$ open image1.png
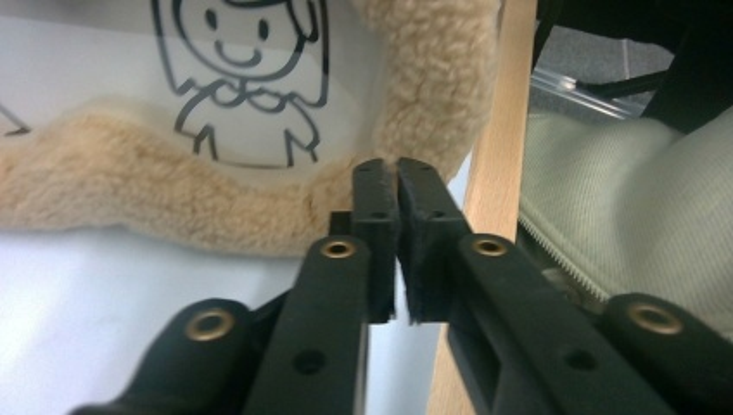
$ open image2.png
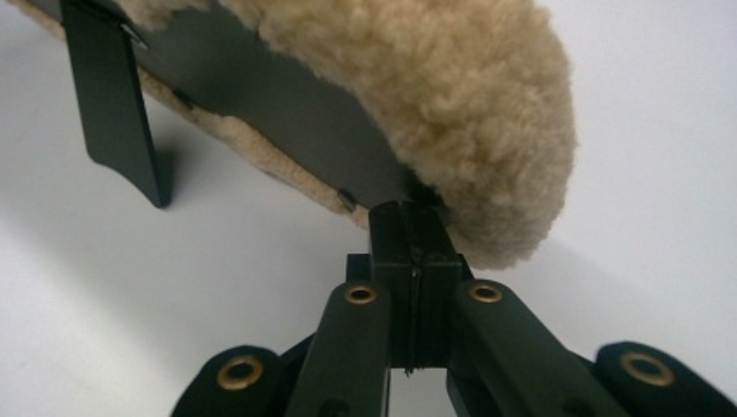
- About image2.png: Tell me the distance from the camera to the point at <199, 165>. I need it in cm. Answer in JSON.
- {"result_cm": 17.5}
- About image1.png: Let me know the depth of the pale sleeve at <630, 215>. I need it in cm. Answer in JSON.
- {"result_cm": 19.5}
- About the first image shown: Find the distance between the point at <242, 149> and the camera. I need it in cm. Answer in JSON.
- {"result_cm": 12.2}
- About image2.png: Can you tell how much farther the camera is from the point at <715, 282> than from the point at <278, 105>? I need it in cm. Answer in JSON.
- {"result_cm": 5.6}
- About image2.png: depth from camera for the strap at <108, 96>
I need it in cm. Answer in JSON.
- {"result_cm": 14.1}
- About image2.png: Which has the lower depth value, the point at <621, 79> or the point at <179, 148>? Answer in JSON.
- {"result": "point at <179, 148>"}
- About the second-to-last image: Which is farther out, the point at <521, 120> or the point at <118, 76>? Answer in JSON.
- {"result": "point at <521, 120>"}
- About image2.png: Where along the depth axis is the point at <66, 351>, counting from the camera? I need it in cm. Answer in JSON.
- {"result_cm": 13.2}
